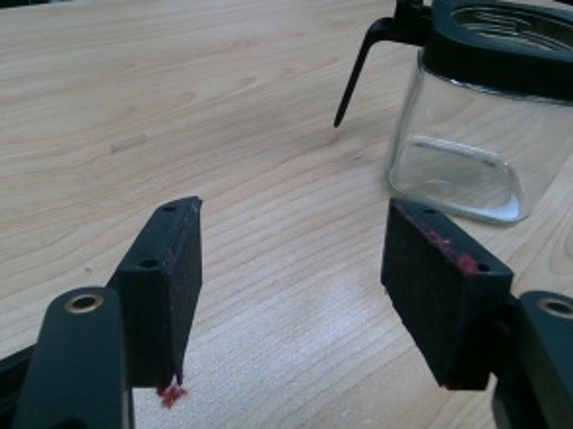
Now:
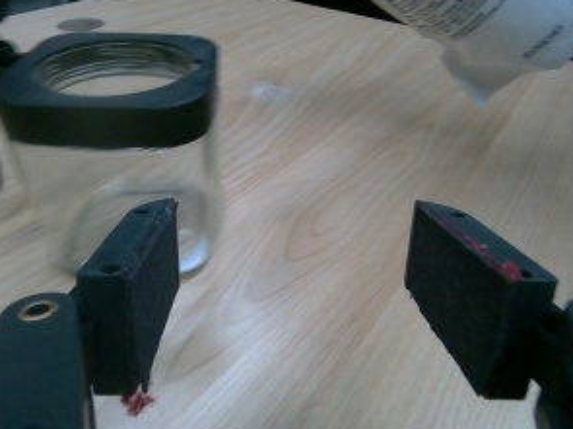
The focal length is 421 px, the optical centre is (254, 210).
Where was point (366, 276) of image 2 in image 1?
out of view
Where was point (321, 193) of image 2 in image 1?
out of view
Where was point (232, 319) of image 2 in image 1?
[558, 270]
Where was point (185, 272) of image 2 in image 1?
[502, 222]
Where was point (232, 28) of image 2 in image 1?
hidden
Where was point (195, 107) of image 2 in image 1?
out of view
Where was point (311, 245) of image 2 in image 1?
out of view
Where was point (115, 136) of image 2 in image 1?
[541, 85]
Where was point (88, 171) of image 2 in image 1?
[481, 113]
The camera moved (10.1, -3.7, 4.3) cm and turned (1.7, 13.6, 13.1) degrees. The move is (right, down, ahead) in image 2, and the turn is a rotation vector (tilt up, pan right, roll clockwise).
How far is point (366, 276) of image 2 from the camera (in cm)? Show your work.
In image 1: out of view, so can't triangulate
Estimated depth ≈ 18.9 cm
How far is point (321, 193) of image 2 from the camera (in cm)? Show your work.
In image 1: out of view, so can't triangulate
Estimated depth ≈ 23.5 cm
